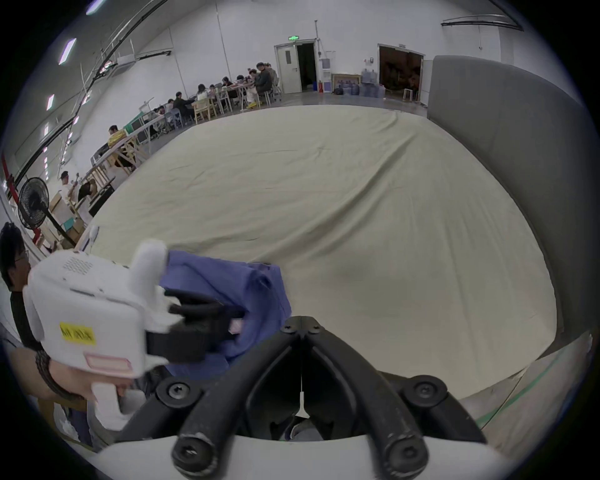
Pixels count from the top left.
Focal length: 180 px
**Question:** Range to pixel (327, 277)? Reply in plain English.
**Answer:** The camera is separated from pixel (327, 277) by 24.5 cm.

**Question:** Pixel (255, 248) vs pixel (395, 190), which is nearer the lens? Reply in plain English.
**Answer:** Looking at pixel (255, 248) and pixel (395, 190), what sits nearer the lens is pixel (255, 248).

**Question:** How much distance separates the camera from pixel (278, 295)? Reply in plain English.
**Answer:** From the viewpoint of this photo, pixel (278, 295) is 22.5 cm away.

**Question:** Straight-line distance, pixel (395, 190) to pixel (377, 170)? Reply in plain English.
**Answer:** The actual distance between pixel (395, 190) and pixel (377, 170) is close to 8.7 cm.

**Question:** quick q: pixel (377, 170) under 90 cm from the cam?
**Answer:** Yep

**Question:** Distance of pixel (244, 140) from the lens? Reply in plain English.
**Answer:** From the viewpoint of this photo, pixel (244, 140) is 63.9 cm away.

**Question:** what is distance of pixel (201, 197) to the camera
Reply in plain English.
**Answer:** The scene depth at pixel (201, 197) is 41.2 cm.

